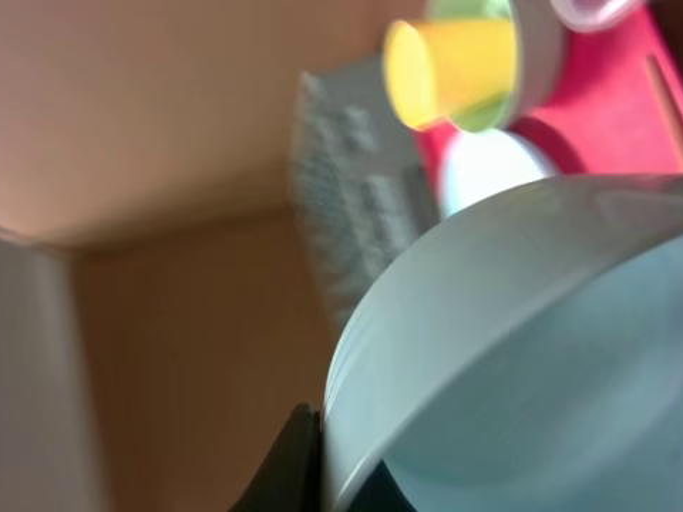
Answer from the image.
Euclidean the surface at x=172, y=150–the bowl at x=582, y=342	81.2 centimetres
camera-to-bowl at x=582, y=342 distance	12.1 centimetres
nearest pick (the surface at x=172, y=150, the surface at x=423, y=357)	the surface at x=423, y=357
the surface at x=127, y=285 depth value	111.8 centimetres
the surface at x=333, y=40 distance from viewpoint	67.4 centimetres
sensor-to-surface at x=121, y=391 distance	108.9 centimetres
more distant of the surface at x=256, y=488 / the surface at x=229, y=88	the surface at x=229, y=88
